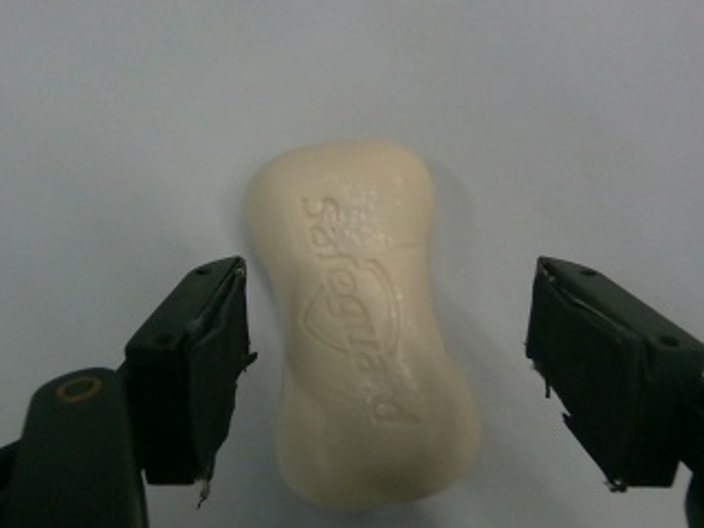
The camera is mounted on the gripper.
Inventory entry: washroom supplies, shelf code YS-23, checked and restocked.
Camera-to-soap at column 364, row 339 range? Answer in a sentence.
The soap at column 364, row 339 sits about 4.4 inches away.
Camera-to-surface at column 152, row 80 range? Tell me briefly.
Somewhere near 6.1 inches.
Answer this for the image: the surface at column 192, row 104 closer to the camera than the surface at column 661, row 333? Reply YES or NO.
NO.
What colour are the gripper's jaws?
The gripper's jaws are black.
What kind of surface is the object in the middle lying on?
A plain whitish-grey surface
From where this photo was taken, how far away is the surface at column 665, row 111? Answer in a sentence.
It's roughly 6.0 inches from the lens.
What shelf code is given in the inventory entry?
YS-23
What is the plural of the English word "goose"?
Geese
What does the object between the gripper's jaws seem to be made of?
It seems to be made of soap.
